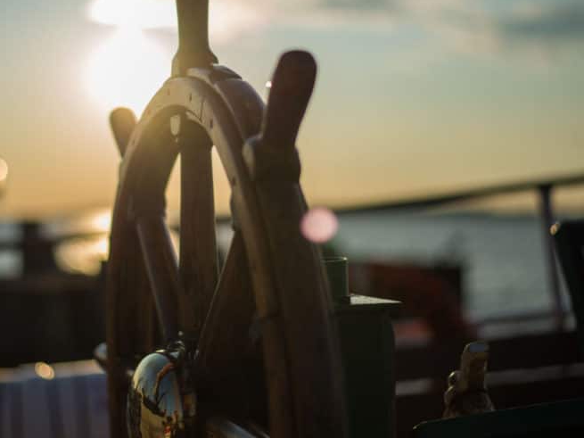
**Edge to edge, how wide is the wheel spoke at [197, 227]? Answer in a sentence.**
It's about 4 centimeters across.

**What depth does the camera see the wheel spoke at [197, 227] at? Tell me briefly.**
Depth: 195 centimeters.

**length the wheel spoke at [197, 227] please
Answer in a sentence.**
I make the wheel spoke at [197, 227] about 28 centimeters.

